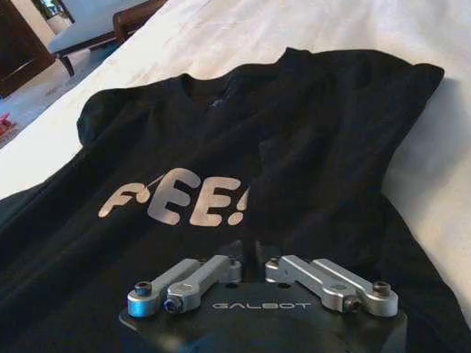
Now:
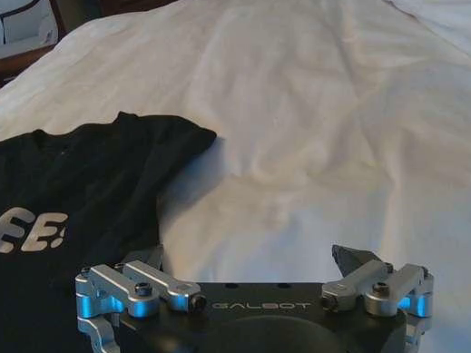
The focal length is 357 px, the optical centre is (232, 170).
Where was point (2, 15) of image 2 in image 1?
out of view
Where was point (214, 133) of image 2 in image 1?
[441, 72]
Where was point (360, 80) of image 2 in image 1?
out of view
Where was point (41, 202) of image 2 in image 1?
[204, 163]
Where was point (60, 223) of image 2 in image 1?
[232, 191]
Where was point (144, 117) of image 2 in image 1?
[320, 54]
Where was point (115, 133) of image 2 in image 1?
[283, 76]
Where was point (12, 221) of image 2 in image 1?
[176, 185]
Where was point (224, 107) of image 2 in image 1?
[442, 35]
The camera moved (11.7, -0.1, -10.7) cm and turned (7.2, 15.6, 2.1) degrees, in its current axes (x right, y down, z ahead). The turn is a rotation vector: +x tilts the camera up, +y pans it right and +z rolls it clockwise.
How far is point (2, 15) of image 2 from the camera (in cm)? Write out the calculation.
Match in image 1: out of view, so can't triangulate
Estimated depth: about 338.1 cm
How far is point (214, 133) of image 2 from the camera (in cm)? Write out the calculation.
Match in image 1: (441, 72)
Lens distortion: small
Without the rotation = (441, 72) rotated by (-7.2, -15.6, -2.1) degrees = (320, 122)
Parallax in x = 320 - 214 = 106 px
Pixels from centre = 320 - 232 = 88 px
Depth = (focal length * move right - pixels from centre * move ahead) / parallax = (357 * 11.7 - 88 * (-10.7)) / 106 = (4176.9 - (-941.6)) / 106 = 5118.5 / 106 = 48.3 cm
